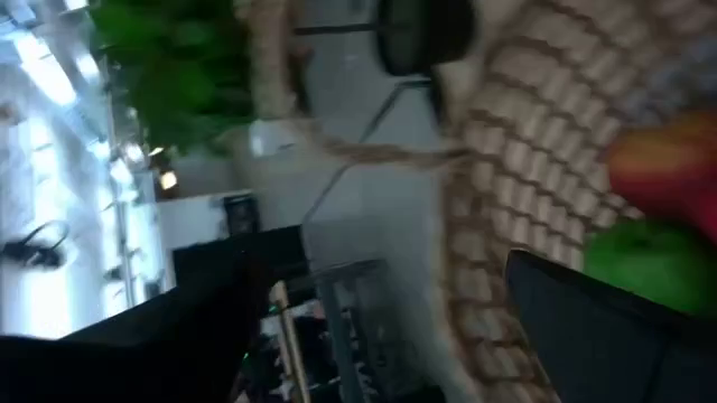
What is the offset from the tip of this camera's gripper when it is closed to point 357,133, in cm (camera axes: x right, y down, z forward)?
(-3.4, -60.0, 283.9)

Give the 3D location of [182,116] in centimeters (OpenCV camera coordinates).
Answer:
(-16.4, -8.1, 33.1)

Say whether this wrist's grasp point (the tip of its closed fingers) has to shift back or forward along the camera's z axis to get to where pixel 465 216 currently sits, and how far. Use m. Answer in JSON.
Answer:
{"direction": "forward", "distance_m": 0.124}

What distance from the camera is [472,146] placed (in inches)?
9.10

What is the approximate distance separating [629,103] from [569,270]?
9.53 inches

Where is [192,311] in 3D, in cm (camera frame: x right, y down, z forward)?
(-3.1, 2.0, 6.6)

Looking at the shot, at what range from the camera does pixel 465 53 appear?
47.7 centimetres

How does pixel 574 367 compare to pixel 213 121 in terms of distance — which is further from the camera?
pixel 213 121

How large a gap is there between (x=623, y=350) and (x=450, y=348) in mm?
127

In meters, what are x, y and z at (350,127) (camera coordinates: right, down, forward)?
(-0.091, -0.661, 3.065)

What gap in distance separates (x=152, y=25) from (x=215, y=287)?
0.944 feet

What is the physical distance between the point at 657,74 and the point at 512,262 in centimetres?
23.6

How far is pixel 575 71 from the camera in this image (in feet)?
0.80

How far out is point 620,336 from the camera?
0.07m

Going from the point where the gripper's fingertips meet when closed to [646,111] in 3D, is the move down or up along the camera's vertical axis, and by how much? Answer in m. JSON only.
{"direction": "up", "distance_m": 0.088}

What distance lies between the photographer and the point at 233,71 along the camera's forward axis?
32.5 cm

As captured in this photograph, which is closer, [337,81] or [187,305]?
[187,305]

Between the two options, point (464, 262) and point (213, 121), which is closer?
point (464, 262)

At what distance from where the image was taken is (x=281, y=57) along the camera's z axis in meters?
0.18

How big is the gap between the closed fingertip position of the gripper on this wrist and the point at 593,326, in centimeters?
5.2

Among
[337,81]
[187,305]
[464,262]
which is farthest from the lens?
[337,81]

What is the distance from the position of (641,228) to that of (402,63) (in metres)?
0.34

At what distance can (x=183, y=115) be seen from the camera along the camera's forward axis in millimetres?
329

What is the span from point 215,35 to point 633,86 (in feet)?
1.05

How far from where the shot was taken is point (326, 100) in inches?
136.93

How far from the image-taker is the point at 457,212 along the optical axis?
22.9 cm

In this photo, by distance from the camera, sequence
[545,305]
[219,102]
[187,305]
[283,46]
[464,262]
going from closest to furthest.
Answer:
1. [187,305]
2. [545,305]
3. [283,46]
4. [464,262]
5. [219,102]
